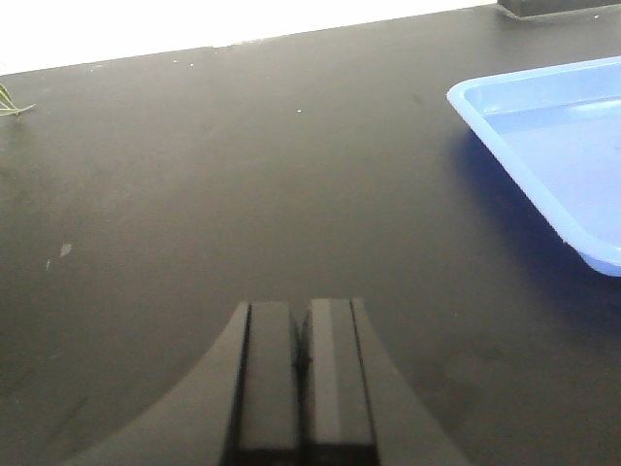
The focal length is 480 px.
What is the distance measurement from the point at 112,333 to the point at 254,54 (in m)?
0.510

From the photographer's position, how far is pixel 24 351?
29.0 cm

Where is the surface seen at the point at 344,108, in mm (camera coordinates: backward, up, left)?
(-518, 112, -48)

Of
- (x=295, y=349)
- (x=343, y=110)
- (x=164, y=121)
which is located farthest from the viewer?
(x=164, y=121)

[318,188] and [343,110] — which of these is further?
[343,110]

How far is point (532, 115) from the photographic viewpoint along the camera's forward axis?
43.9cm

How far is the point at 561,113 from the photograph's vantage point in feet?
1.428

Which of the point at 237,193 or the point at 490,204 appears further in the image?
the point at 237,193

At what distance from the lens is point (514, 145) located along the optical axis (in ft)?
1.324

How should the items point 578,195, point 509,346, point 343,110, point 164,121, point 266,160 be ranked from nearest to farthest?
point 509,346 → point 578,195 → point 266,160 → point 343,110 → point 164,121

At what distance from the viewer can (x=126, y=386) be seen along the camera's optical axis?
0.858 feet

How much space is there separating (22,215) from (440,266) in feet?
1.159

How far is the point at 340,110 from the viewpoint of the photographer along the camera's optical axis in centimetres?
51.5

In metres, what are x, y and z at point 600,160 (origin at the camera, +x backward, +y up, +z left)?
(-0.369, 0.039, -0.228)

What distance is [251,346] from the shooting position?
0.311ft

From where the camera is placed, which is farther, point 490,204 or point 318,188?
point 318,188

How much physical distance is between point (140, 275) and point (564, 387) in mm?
263

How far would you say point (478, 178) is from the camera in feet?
1.229

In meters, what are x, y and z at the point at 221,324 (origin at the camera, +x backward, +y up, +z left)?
(-0.288, -0.068, 0.047)

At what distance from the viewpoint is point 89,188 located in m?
0.446

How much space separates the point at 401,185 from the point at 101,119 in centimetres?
38.6

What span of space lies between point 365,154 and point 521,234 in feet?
0.516

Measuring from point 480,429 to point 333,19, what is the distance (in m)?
0.673
